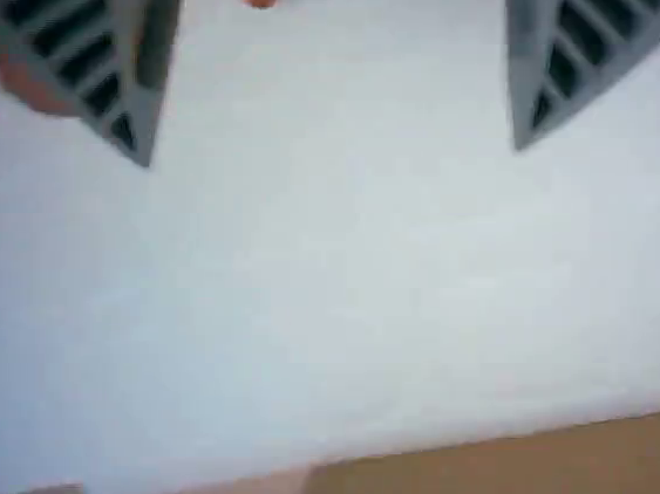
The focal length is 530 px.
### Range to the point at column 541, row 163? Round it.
12 inches or so.

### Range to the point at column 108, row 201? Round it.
11 inches or so.

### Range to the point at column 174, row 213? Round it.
11 inches or so.

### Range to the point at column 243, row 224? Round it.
11 inches or so.

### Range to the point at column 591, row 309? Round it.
13 inches or so.

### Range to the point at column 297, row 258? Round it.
12 inches or so.

